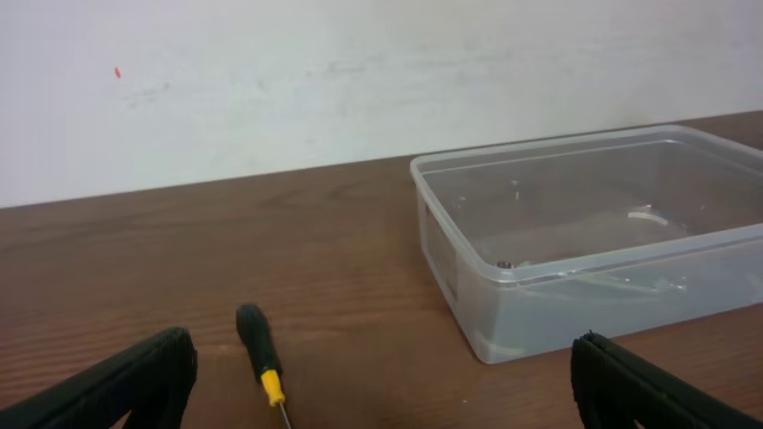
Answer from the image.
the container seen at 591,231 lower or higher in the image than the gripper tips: Higher.
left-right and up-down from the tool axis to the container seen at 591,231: 227 millimeters to the right; 129 millimeters down.
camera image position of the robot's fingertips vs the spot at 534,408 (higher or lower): Higher.
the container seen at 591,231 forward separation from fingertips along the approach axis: 300 millimeters.
